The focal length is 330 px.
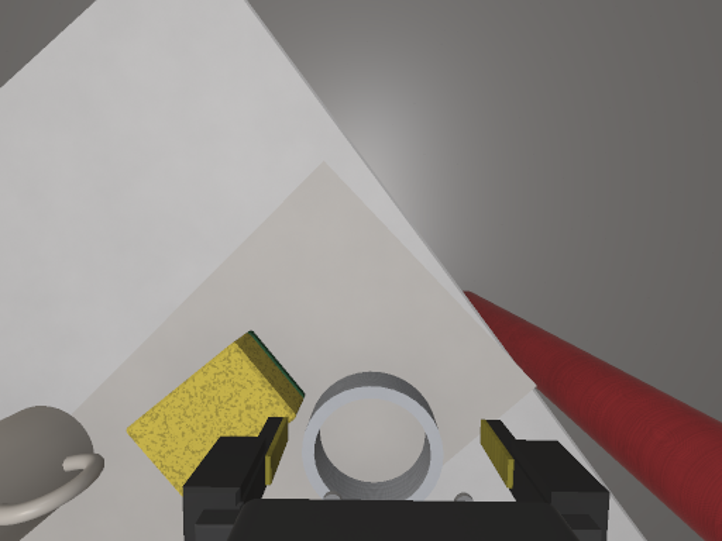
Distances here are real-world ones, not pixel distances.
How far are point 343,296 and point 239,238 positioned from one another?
84 millimetres

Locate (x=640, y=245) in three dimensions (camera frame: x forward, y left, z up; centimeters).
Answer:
(100.9, -86.2, 7.6)

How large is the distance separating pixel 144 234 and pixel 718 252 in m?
1.464

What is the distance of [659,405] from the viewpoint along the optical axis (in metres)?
0.318

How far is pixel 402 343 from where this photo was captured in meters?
0.230

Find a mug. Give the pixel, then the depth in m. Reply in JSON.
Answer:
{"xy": [41, 467], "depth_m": 0.212}

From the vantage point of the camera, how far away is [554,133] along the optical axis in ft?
3.251

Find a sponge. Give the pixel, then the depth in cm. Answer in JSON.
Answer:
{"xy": [216, 407], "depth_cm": 20.7}

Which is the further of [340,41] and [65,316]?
[340,41]

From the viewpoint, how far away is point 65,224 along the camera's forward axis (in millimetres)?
234

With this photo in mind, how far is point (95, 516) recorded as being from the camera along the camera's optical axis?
253 millimetres

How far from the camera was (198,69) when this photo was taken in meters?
0.221

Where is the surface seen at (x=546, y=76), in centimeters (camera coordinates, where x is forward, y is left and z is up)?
(97.8, -55.3, 57.8)

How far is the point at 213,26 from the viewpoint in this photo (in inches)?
8.59

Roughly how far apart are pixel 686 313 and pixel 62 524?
1.463m

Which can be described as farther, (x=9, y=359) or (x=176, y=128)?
(x=9, y=359)

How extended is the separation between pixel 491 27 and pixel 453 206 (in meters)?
0.533

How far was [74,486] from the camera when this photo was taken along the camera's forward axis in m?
0.195
